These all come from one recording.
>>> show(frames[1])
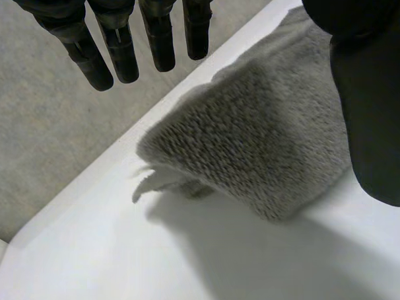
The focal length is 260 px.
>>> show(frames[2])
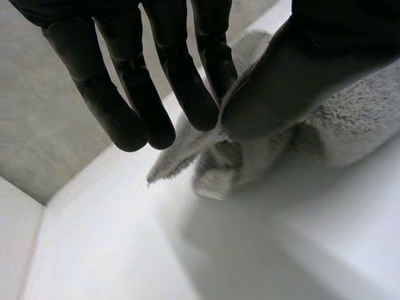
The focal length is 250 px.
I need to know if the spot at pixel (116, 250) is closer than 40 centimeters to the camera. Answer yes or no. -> yes
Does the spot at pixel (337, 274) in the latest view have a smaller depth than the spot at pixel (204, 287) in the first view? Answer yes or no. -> yes
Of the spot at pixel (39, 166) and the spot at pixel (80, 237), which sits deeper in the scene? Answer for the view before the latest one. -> spot at pixel (39, 166)
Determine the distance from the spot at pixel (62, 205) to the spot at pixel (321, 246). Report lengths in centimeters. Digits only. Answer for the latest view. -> 55.5
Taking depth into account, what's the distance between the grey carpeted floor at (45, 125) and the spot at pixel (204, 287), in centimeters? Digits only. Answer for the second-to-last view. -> 57.1
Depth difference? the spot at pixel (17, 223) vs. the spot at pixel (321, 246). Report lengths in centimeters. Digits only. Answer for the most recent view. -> 32.0
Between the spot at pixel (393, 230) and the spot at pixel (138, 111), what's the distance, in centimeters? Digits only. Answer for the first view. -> 62.7
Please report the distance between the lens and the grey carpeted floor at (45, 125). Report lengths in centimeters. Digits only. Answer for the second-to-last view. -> 60.7
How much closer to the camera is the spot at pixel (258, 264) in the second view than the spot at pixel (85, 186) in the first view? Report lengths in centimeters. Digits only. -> 36.0
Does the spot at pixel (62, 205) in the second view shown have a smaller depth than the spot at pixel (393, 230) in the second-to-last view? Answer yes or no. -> no
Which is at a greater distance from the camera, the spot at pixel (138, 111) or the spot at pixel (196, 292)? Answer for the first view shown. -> spot at pixel (138, 111)
